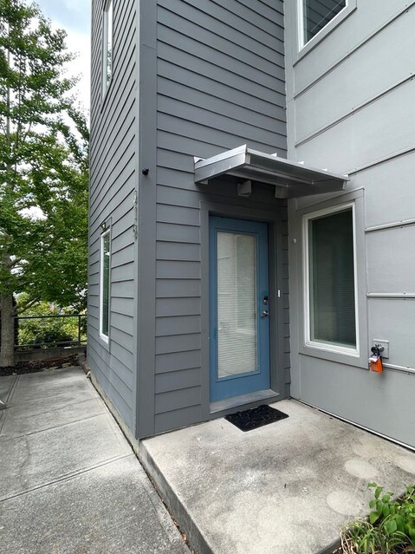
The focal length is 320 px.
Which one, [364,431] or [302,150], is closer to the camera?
[364,431]

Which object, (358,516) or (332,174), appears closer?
(358,516)

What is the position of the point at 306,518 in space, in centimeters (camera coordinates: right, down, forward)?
(56, 134, 174)

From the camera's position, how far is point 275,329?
357 cm

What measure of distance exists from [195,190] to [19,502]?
9.06 ft

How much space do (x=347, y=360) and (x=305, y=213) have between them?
160cm

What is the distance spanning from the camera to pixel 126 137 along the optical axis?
11.2 feet

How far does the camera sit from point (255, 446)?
2567 mm

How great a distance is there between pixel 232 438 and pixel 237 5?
4.53m

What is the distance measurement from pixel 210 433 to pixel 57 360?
5.63 metres

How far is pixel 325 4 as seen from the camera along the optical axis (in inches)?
133

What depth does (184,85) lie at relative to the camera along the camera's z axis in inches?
123

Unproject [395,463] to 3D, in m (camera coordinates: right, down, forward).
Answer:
(1.37, 1.35, 2.20)

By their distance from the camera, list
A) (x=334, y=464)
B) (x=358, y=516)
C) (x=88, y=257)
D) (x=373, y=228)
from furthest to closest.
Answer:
1. (x=88, y=257)
2. (x=373, y=228)
3. (x=334, y=464)
4. (x=358, y=516)

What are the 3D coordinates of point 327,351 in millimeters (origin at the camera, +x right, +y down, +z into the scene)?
(1226, 752, 3111)

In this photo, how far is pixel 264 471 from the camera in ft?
7.26

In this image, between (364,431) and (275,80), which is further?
(275,80)

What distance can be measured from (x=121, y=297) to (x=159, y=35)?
262 centimetres

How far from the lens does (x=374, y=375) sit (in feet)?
8.68

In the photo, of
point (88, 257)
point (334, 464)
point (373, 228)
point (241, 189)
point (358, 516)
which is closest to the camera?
point (358, 516)

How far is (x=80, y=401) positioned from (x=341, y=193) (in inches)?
162

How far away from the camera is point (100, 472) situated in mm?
2598

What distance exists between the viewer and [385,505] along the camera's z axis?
167cm
